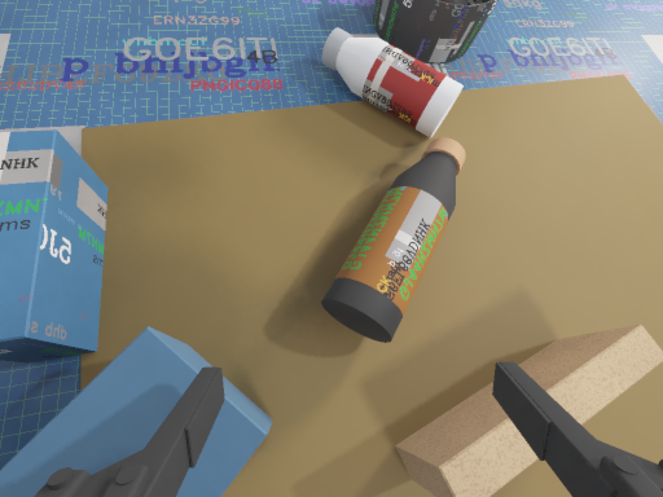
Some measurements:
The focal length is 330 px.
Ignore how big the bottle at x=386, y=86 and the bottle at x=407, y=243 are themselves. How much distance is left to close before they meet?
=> 0.7 in
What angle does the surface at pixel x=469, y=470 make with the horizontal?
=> 0°
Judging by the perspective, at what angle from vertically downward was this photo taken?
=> 24°
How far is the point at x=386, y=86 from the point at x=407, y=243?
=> 5.6 in
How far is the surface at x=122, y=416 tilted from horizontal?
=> 0°
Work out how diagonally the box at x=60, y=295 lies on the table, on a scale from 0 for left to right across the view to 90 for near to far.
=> 79°
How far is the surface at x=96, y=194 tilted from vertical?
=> 0°
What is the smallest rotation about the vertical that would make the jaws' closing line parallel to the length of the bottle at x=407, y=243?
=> 59°
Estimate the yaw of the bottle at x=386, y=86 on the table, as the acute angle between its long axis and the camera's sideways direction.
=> 33°
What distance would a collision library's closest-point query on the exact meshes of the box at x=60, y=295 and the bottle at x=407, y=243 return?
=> 5.2 in
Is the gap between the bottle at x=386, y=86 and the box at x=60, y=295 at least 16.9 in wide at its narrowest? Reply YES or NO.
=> NO
